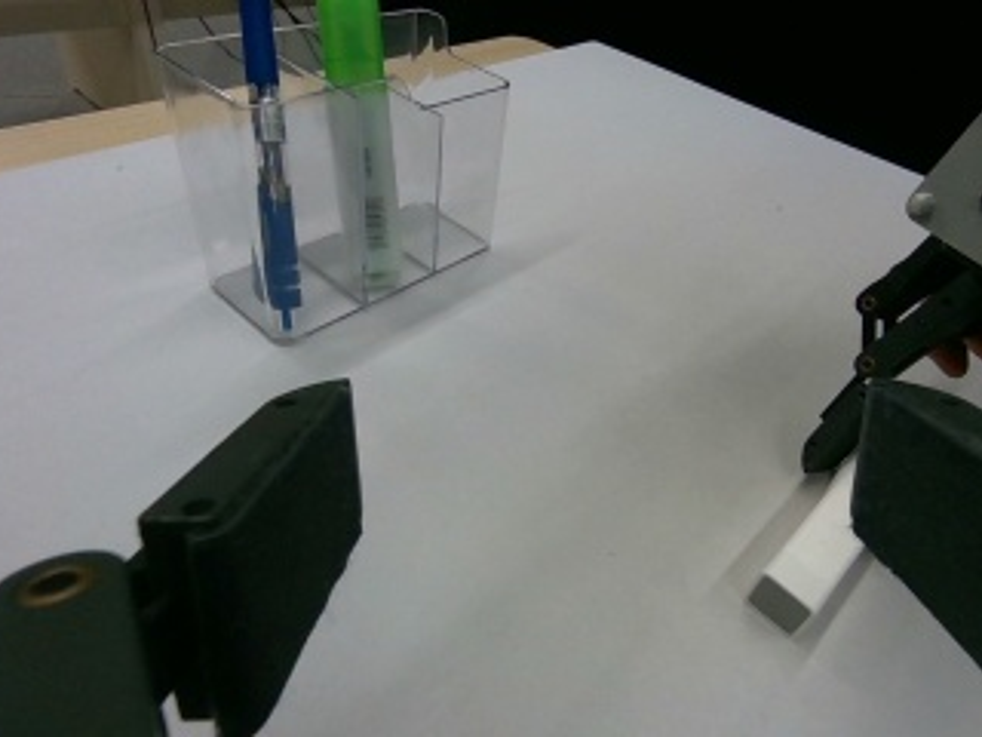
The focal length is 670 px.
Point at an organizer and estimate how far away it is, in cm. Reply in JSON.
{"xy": [326, 176], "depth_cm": 24.2}
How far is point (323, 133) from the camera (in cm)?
23.1
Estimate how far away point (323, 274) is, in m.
0.268
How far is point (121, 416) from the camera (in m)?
0.234
